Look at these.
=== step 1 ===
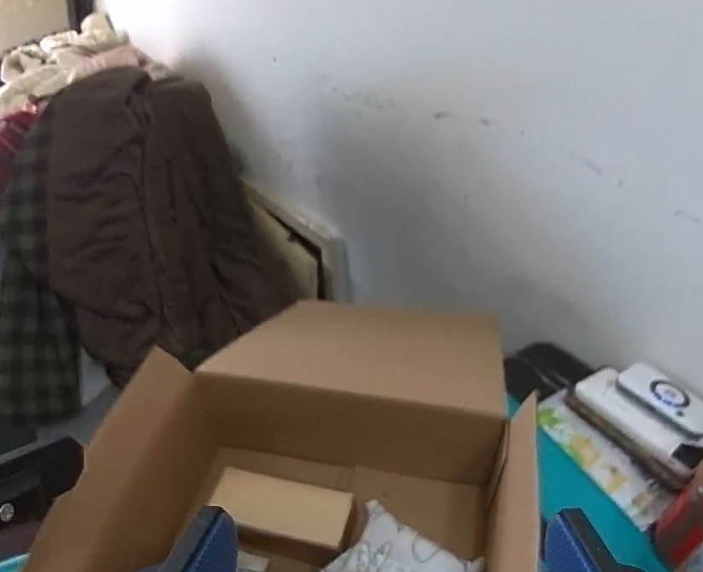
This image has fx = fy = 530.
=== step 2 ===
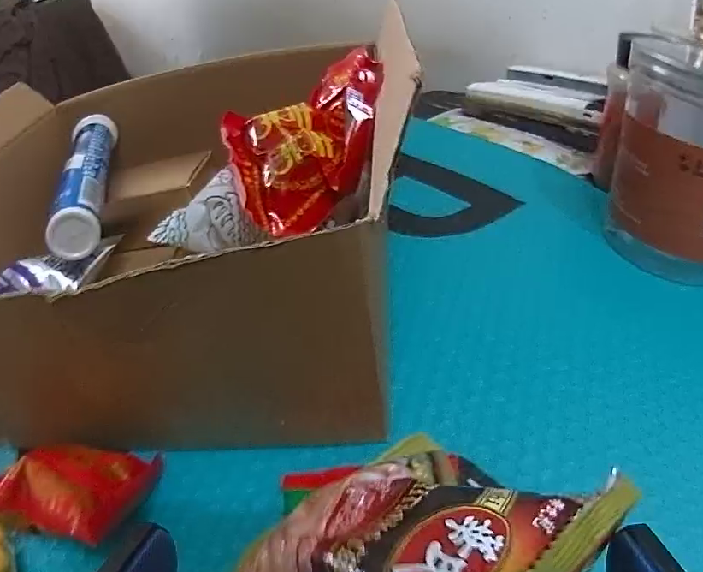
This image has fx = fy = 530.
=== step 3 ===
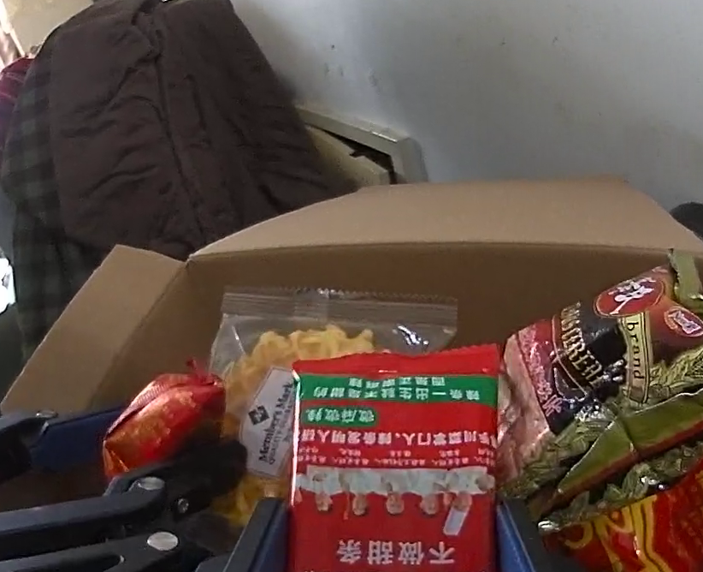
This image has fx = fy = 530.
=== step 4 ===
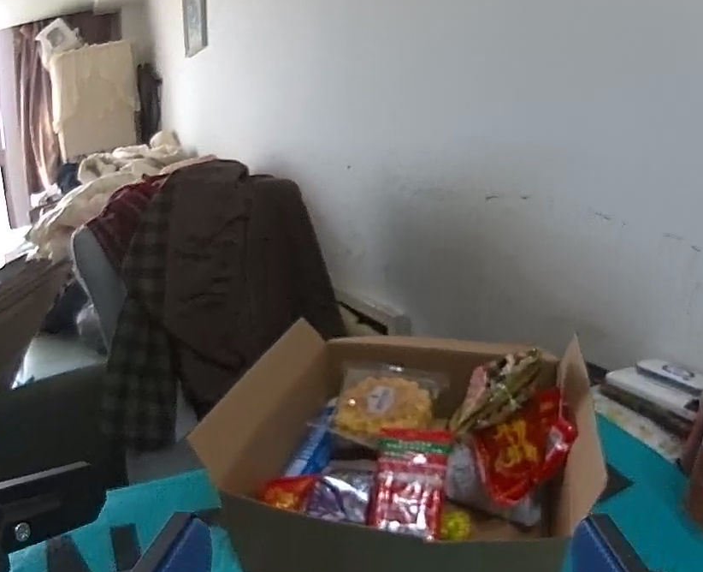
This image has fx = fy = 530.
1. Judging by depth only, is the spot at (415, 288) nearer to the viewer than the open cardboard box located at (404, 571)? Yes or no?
No.
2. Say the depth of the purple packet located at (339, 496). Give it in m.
0.393 m.
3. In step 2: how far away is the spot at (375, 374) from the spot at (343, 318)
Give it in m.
0.025 m.
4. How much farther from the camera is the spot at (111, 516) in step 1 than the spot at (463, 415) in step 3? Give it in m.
0.153 m.
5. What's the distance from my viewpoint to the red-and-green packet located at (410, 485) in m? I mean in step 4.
0.371 m.
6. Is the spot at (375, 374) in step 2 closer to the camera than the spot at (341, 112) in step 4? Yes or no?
Yes.
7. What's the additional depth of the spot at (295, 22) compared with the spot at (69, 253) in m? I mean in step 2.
0.406 m.
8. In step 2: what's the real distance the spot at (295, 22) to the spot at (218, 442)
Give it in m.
0.615 m.
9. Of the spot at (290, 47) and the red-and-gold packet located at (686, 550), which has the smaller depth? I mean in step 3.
The red-and-gold packet located at (686, 550).
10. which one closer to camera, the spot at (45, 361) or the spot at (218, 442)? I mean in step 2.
The spot at (45, 361).
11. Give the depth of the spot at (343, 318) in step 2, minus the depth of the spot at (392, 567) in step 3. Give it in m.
0.044 m.
